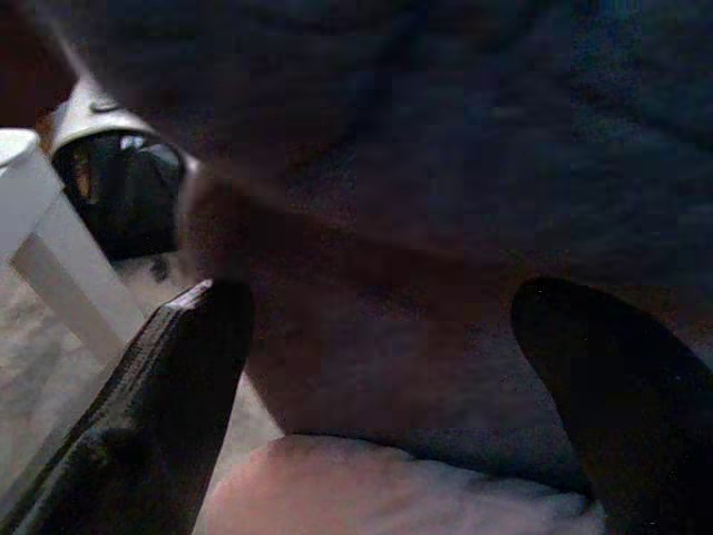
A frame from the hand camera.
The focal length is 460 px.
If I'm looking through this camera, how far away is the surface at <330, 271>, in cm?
It's about 12.3 centimetres away.
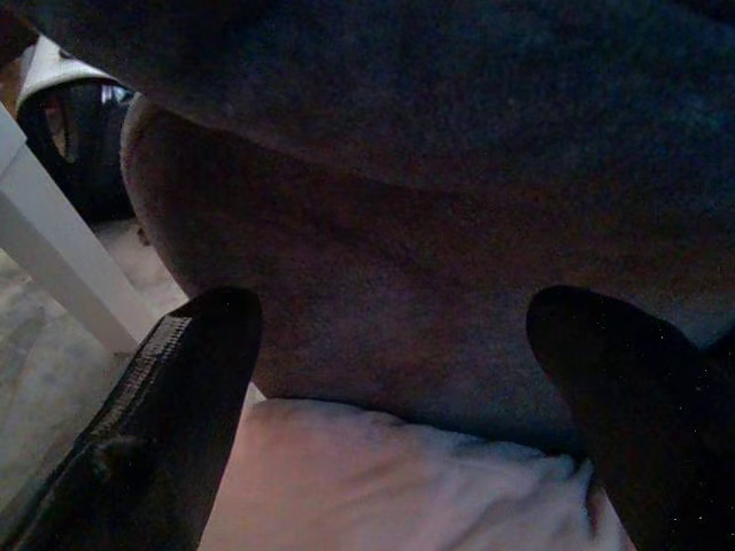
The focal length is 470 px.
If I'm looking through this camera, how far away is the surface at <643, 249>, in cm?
It's about 11.5 centimetres away.
